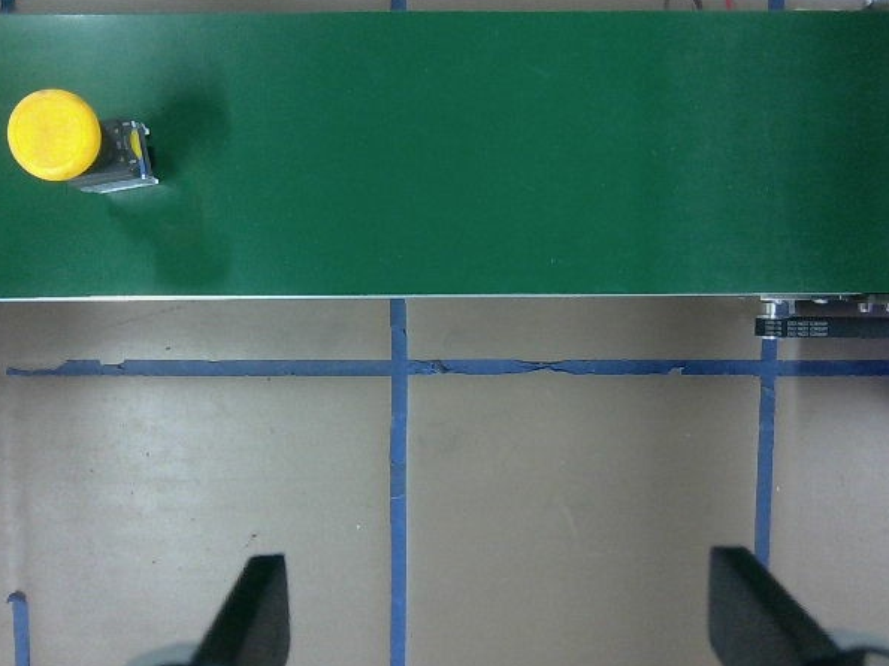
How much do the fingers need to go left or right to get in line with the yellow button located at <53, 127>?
left 19.0 cm

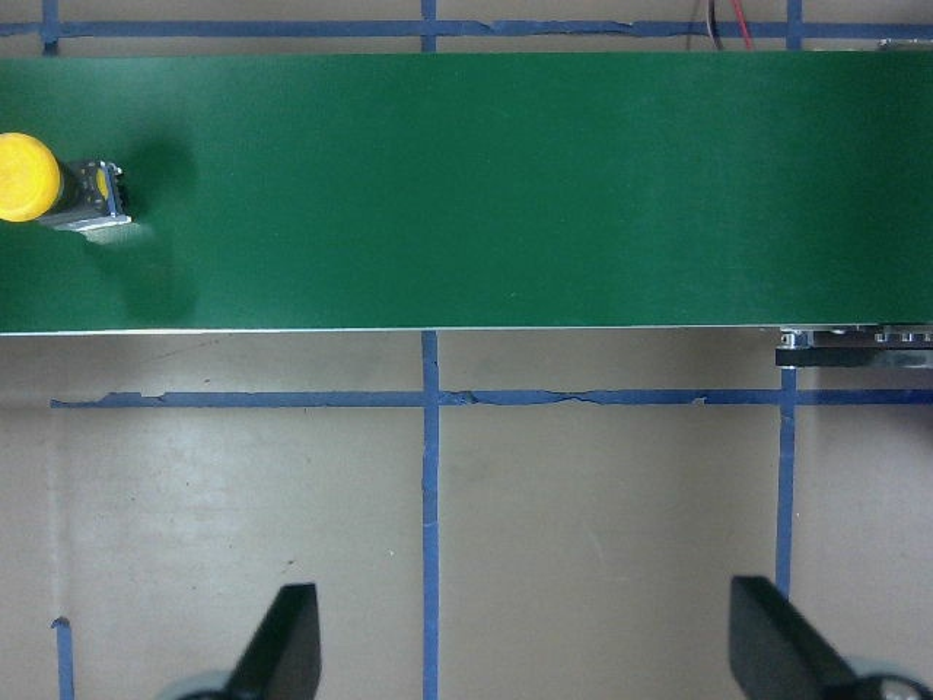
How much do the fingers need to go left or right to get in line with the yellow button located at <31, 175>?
left 21.4 cm

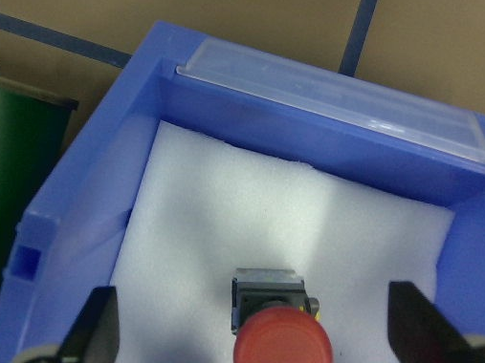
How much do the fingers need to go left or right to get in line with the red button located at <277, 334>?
right 1.1 cm

